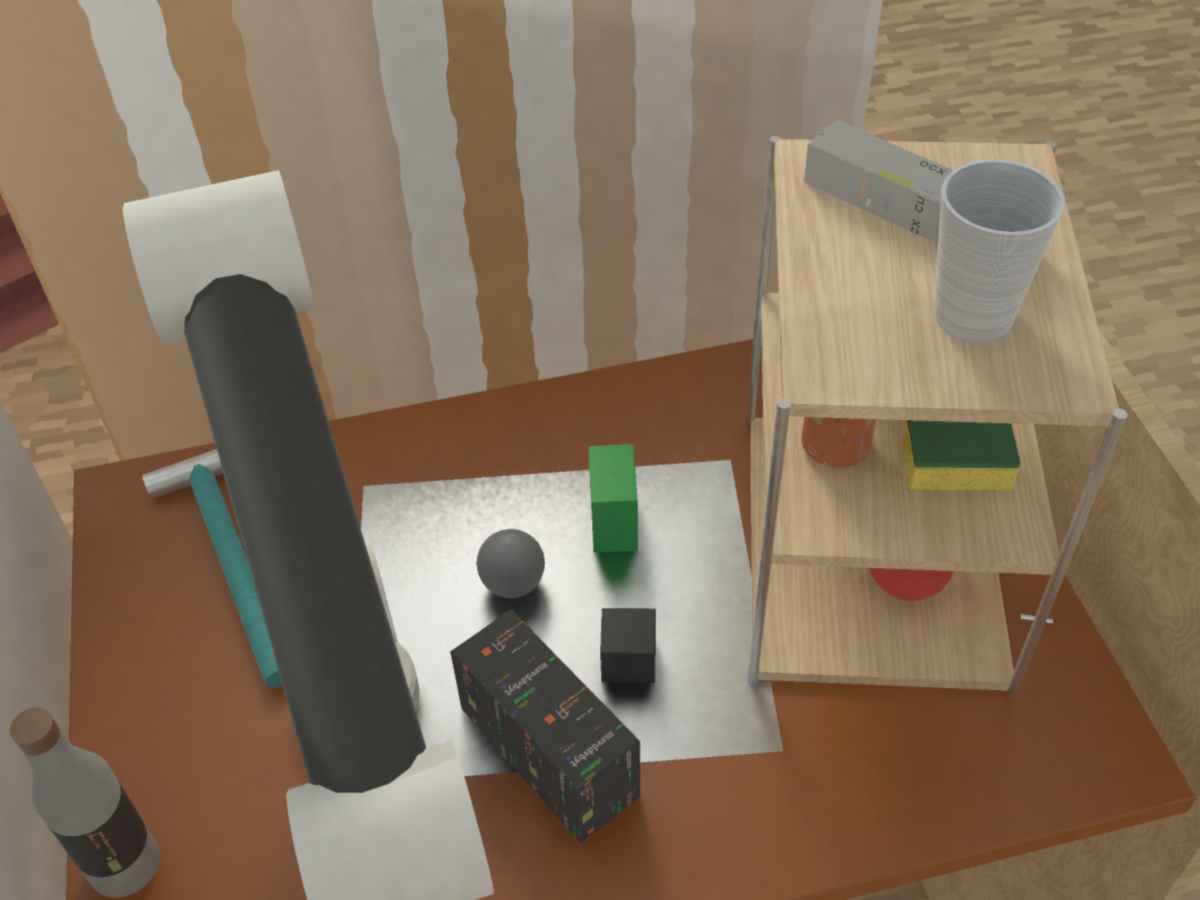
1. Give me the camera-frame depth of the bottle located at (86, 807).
approx. 1022 mm
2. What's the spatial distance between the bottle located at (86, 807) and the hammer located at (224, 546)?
approx. 359 mm
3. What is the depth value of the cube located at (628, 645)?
approx. 1216 mm
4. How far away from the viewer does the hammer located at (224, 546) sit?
approx. 1335 mm
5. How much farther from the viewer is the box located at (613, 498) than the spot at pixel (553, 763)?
approx. 204 mm
